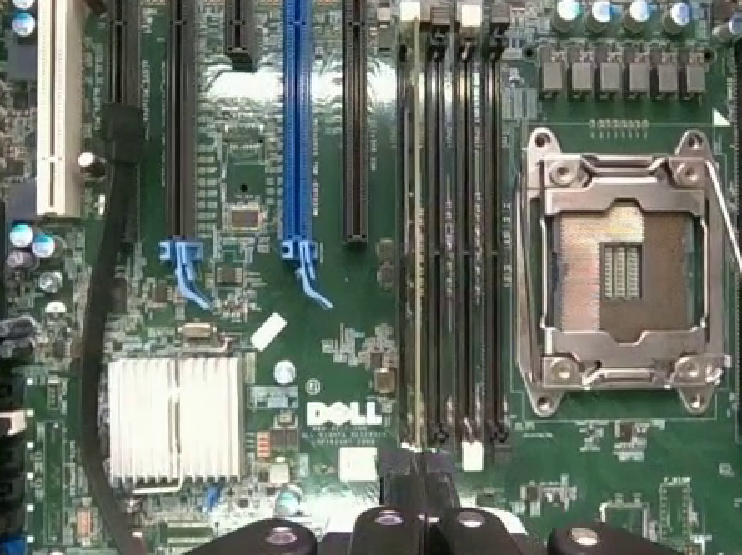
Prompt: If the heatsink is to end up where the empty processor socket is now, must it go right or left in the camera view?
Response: Right.

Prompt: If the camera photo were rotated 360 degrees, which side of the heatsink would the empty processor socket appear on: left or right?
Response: Right.

